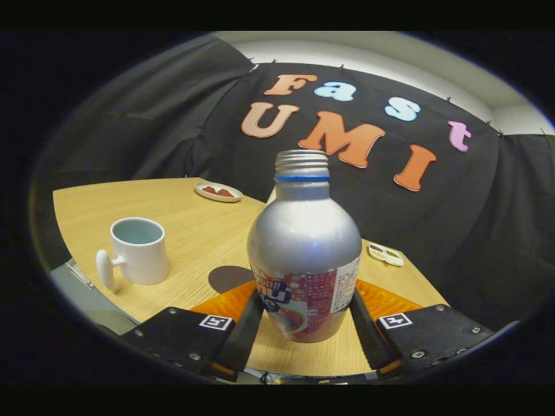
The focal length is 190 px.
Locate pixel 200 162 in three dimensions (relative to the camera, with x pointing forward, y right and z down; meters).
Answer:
(1.090, -0.498, -0.335)

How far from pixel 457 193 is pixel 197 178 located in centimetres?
150.0

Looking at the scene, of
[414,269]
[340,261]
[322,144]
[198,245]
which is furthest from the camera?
[322,144]

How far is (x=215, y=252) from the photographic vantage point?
0.38 meters

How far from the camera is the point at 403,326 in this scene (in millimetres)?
53

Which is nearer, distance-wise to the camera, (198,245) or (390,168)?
(198,245)

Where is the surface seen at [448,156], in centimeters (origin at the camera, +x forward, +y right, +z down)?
(63.2, 89.7, -33.3)

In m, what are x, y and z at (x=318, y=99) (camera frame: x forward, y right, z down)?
(0.856, 0.208, -0.702)

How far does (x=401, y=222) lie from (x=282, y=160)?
35.44 inches

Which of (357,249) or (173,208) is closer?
(357,249)

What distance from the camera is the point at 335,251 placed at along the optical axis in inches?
3.42

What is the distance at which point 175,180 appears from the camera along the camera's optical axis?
2.639 ft

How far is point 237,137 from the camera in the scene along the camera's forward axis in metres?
1.05

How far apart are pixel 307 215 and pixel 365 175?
846 millimetres

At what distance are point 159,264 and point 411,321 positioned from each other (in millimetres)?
267

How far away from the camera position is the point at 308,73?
2.823 feet

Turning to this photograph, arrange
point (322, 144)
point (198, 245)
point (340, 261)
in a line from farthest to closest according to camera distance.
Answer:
1. point (322, 144)
2. point (198, 245)
3. point (340, 261)

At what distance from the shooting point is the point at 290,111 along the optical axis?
92.0 cm

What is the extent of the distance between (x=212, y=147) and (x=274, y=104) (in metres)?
0.49

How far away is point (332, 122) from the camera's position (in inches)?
33.25

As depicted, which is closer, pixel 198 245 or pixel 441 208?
pixel 198 245

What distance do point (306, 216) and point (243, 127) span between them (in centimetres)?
111.9

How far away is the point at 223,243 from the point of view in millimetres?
429
